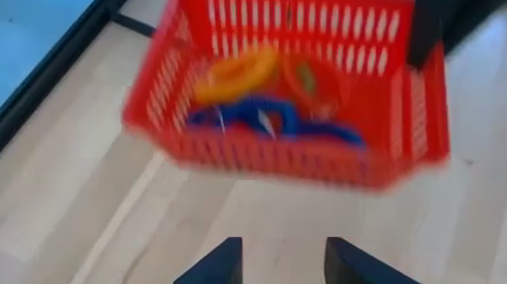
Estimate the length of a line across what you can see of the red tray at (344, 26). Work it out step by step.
True span ≈ 15.4 cm
Edge pixels: (142, 67), (444, 97)
Span in pixels = √((444 - 142)² + (97 - 67)²) = 303 px
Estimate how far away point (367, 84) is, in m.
0.249
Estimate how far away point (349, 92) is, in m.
0.246
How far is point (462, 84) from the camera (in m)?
0.481
